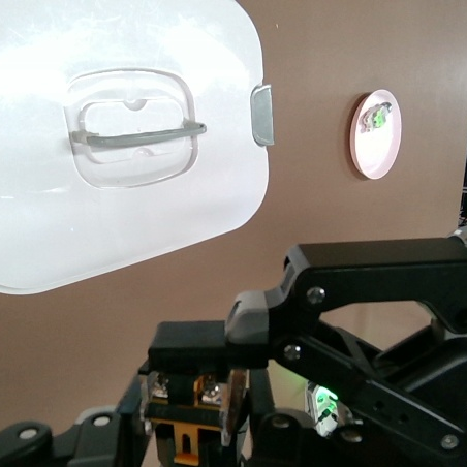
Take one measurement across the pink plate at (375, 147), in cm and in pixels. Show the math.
True size ≈ 17.8 cm
Edge pixels: (376, 91), (376, 178)
Size in pixels = 178 − 91 = 87 px
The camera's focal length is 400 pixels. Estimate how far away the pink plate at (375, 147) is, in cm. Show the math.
Depth = focal length × true size ÷ size in pixels = 400 × 17.8 ÷ 87 = 81.8 cm
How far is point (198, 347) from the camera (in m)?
0.122
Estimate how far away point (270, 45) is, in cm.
61.8
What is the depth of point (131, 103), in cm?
34.1
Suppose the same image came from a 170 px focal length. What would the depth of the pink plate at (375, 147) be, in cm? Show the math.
Depth = focal length × true size ÷ size in pixels = 170 × 17.8 ÷ 87 = 34.8 cm
